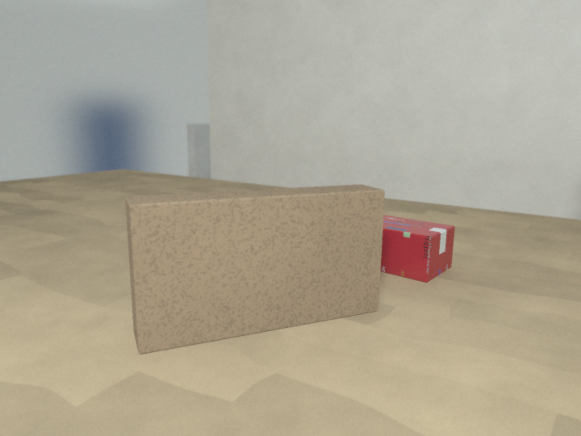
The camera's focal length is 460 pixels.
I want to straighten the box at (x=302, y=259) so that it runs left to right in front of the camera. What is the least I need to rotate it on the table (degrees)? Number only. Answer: 24
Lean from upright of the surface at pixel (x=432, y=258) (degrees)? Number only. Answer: 0
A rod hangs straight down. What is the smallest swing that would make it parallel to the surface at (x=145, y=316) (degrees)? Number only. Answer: 0
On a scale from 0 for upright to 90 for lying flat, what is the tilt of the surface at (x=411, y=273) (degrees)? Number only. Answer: 1
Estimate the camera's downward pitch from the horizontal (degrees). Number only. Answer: 12
